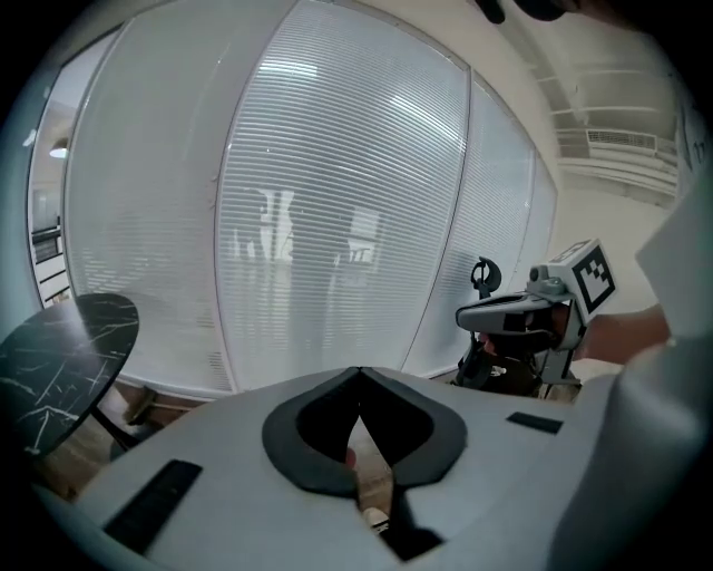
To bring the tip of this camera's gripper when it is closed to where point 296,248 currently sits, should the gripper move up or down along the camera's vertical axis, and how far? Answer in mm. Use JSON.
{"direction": "up", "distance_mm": 199}

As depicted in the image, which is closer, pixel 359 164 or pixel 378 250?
pixel 359 164

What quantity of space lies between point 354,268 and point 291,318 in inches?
14.57

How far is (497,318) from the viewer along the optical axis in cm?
15.5

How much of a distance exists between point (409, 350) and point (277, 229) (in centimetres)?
108.4

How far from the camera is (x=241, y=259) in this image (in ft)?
1.858

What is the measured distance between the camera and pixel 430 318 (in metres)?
1.064

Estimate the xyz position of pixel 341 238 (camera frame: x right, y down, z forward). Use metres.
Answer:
(-0.069, -0.195, 0.681)

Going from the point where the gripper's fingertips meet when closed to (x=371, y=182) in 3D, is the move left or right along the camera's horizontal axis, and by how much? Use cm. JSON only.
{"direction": "right", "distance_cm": 4.8}

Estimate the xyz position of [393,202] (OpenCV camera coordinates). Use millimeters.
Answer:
(159, -368, 697)

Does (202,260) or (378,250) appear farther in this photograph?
(378,250)

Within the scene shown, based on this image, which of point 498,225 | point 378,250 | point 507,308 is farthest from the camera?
point 498,225

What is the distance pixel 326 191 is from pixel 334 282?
0.382 meters

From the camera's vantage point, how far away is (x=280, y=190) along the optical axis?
530 millimetres

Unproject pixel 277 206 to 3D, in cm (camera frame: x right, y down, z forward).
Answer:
(-29.3, -28.6, 55.0)

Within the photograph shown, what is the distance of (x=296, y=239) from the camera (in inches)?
24.42

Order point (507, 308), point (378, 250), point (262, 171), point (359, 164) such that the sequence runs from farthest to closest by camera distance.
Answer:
point (378, 250) > point (359, 164) > point (262, 171) > point (507, 308)

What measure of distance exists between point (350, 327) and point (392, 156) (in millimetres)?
837

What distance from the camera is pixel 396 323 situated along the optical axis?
0.970 metres

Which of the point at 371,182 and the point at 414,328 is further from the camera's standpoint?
the point at 414,328

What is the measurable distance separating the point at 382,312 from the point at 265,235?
2.205 feet

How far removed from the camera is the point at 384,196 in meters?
0.675

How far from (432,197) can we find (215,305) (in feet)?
3.652

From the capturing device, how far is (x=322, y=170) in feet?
1.817

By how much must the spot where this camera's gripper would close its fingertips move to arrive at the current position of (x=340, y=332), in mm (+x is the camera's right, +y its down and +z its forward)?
(-100, 196, 744)

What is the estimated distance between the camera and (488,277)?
79.9 cm

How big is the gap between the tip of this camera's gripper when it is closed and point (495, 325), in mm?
154
